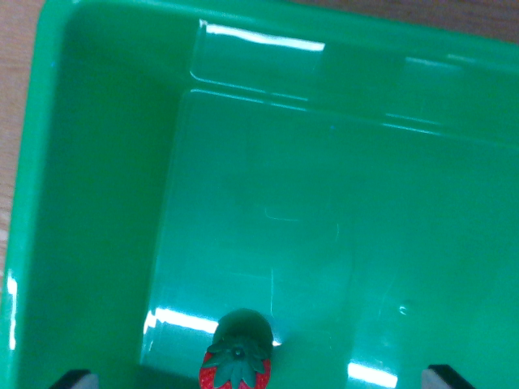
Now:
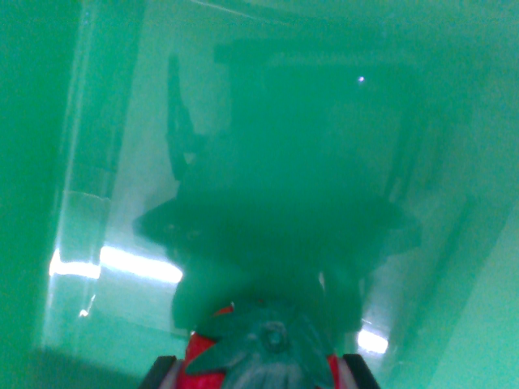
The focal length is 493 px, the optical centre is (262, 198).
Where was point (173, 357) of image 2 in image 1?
on the gripper
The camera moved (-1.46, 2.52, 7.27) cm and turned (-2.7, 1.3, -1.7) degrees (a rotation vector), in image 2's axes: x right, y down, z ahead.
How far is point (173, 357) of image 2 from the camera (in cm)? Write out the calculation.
In image 1: it moves with the camera, so can't triangulate
Estimated depth ≈ 14.5 cm
